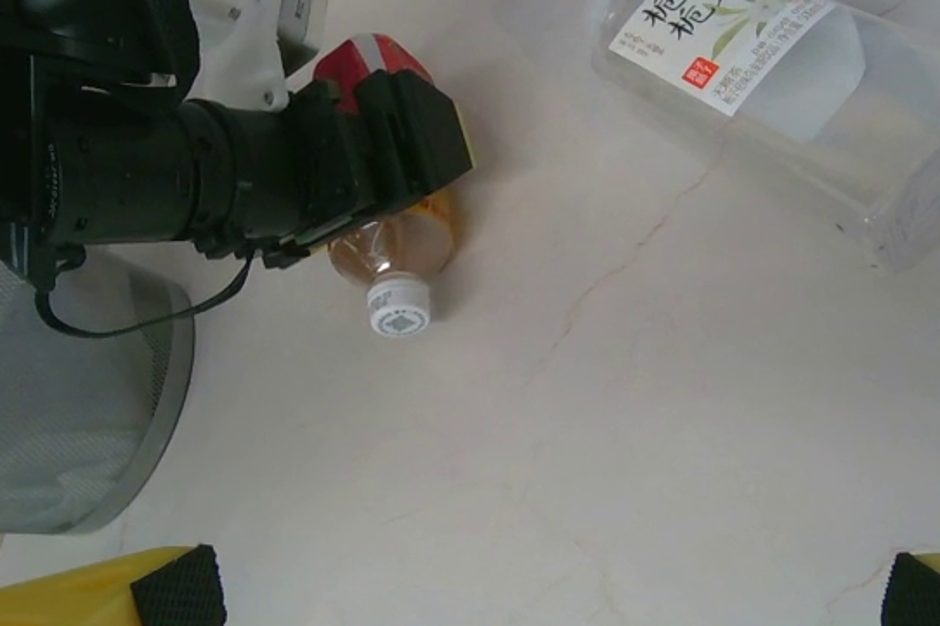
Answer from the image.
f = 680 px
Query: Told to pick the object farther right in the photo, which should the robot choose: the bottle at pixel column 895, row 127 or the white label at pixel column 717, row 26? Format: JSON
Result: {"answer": "the bottle"}
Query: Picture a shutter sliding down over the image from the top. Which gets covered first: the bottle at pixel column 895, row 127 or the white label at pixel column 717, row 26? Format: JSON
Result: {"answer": "the white label"}
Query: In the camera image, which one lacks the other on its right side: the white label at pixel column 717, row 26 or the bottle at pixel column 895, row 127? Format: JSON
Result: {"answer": "the bottle"}
